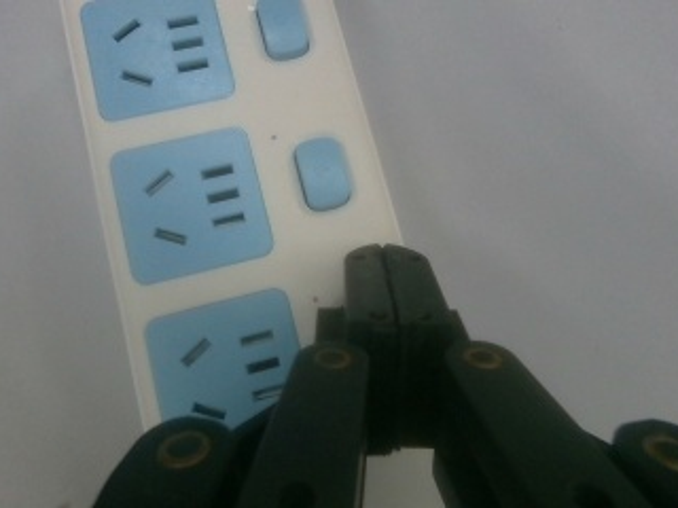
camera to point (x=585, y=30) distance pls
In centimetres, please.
around 16.4 centimetres
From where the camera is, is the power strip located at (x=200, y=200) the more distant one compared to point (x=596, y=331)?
no
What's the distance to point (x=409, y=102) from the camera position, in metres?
around 0.154 metres
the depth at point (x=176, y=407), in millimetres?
around 106 millimetres
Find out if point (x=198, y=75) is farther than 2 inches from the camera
yes
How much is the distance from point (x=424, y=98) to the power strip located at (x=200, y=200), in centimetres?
around 8.5 centimetres
